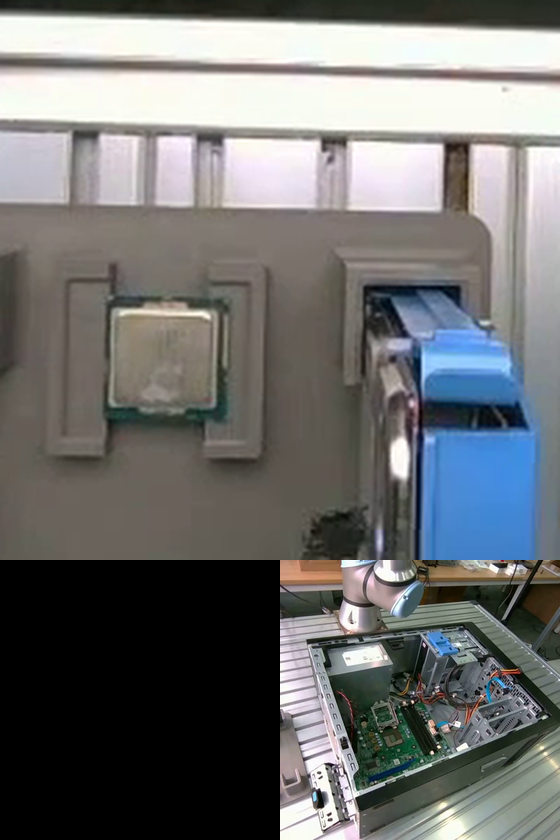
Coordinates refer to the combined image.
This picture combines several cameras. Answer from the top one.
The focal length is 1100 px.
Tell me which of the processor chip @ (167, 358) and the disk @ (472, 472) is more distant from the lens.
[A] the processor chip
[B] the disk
A
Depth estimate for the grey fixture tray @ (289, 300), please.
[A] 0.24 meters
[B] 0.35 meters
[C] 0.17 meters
B
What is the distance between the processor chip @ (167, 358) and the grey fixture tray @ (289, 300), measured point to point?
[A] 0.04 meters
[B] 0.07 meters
A
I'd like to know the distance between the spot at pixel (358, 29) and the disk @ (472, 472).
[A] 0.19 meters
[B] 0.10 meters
A
